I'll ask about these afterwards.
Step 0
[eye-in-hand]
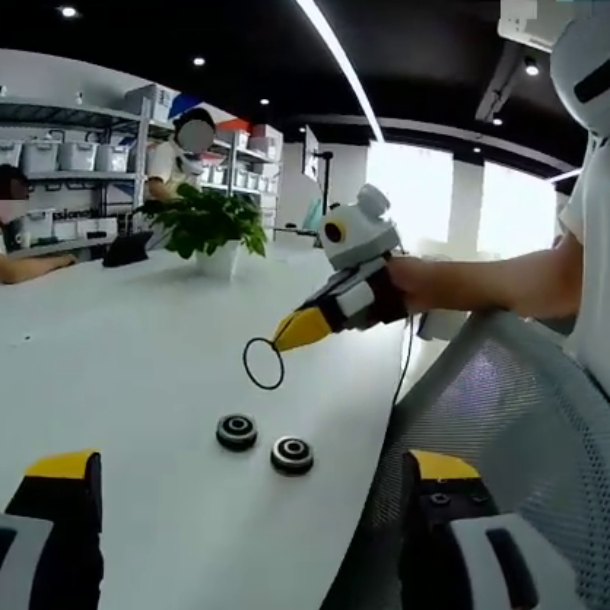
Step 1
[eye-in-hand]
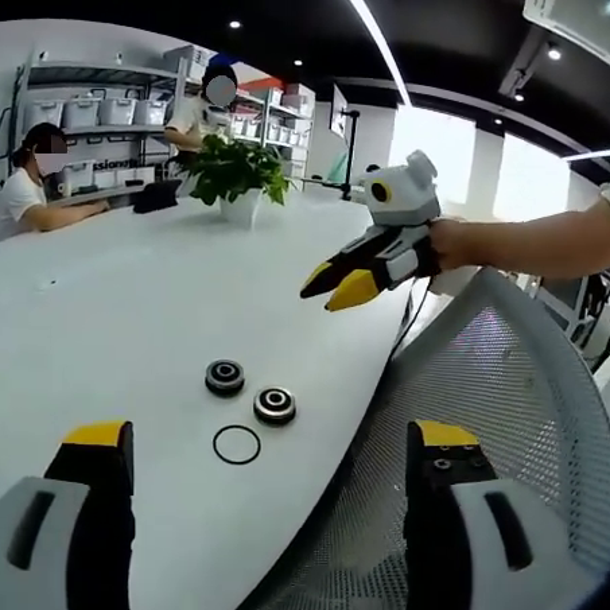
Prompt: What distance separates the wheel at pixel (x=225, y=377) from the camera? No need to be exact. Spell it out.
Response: Twenty-nine centimetres.

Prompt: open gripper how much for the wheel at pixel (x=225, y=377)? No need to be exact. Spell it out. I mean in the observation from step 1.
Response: Four centimetres.

